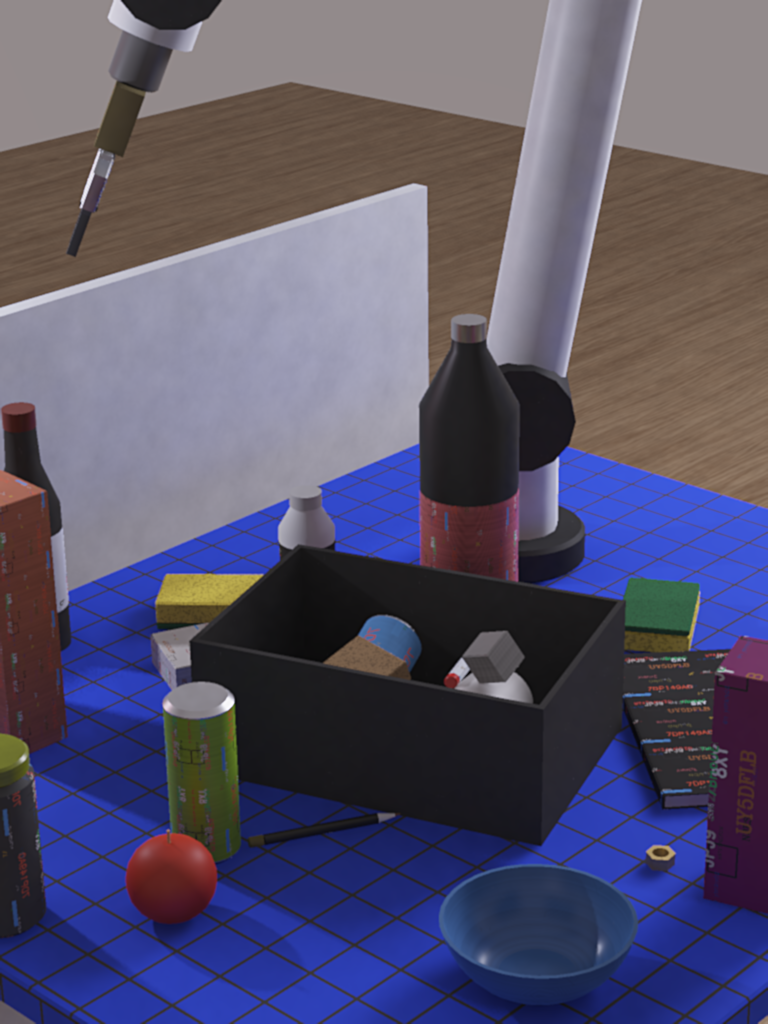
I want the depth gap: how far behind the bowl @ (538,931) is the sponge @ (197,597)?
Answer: 0.46 m
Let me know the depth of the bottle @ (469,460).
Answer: 1.85 m
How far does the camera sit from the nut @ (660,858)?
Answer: 1.62 m
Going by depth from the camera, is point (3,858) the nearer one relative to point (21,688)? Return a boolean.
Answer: true
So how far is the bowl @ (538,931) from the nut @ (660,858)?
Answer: 0.13 m
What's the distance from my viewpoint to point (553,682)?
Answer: 1.82 m
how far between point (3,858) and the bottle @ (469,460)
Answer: 0.56 m
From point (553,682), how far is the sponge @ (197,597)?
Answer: 0.37 m
